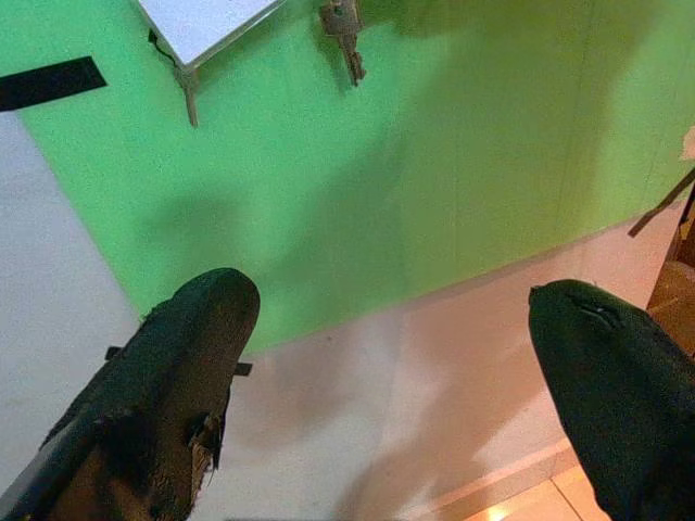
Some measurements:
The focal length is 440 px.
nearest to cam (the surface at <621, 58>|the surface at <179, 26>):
the surface at <179, 26>
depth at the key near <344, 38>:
28 cm
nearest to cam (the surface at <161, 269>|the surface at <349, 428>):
the surface at <161, 269>
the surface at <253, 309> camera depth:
10 cm
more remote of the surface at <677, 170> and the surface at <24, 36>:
the surface at <677, 170>
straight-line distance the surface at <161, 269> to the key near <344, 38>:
21 cm
